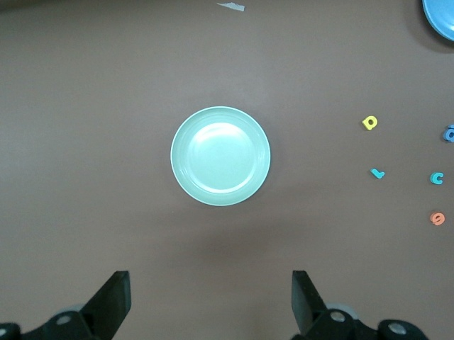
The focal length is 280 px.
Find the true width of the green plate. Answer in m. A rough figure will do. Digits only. 0.20
